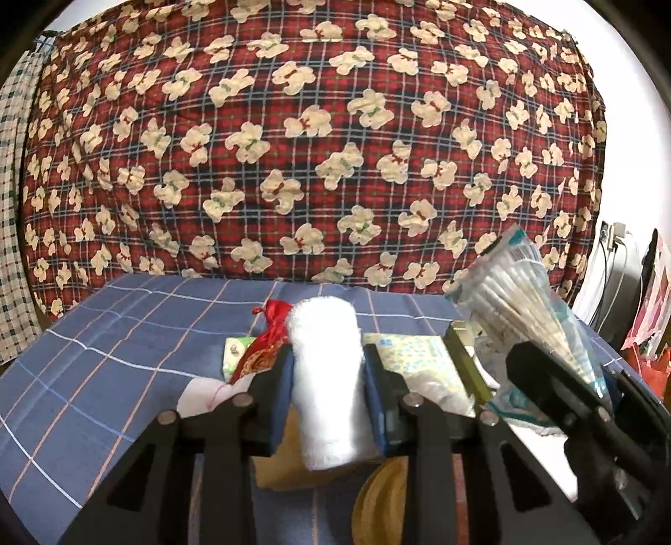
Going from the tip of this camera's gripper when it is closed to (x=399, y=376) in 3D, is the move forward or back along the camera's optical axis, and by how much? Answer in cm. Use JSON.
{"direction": "back", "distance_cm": 3.6}

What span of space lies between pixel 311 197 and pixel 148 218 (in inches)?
12.86

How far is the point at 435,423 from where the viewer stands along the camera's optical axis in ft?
0.216

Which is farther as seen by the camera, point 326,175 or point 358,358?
point 326,175

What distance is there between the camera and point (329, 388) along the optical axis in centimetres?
9.5

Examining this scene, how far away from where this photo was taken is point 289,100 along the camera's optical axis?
1.090 ft

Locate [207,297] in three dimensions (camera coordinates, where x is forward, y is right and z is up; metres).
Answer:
(0.408, -0.208, -0.018)

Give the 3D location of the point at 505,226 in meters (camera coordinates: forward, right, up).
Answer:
(0.460, 0.396, 0.135)

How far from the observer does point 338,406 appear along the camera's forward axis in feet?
0.297

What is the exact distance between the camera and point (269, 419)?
72mm

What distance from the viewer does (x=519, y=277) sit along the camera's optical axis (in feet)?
0.338

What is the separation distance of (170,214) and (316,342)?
44.2cm

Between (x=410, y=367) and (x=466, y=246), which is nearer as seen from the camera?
(x=410, y=367)

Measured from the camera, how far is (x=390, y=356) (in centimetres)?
22.7

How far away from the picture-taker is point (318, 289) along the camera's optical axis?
1.530ft

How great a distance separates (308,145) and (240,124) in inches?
4.82

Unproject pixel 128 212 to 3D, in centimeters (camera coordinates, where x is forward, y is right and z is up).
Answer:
(40.0, -41.8, 15.6)

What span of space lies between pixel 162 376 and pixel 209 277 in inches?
11.76

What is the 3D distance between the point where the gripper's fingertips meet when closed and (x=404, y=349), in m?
0.132

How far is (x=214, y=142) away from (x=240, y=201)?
117 millimetres

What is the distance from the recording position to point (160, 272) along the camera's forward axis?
19.06 inches

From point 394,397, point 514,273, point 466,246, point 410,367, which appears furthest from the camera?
point 466,246

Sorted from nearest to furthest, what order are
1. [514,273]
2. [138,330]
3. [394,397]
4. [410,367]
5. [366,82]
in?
[394,397] < [514,273] < [410,367] < [138,330] < [366,82]

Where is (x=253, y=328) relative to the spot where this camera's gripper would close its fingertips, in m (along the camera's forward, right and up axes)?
(0.204, -0.101, -0.022)

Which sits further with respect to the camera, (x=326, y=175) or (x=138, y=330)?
(x=326, y=175)

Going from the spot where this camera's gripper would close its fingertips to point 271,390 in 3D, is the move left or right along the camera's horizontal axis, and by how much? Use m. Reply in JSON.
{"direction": "left", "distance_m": 0.020}

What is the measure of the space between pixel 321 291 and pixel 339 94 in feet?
1.143
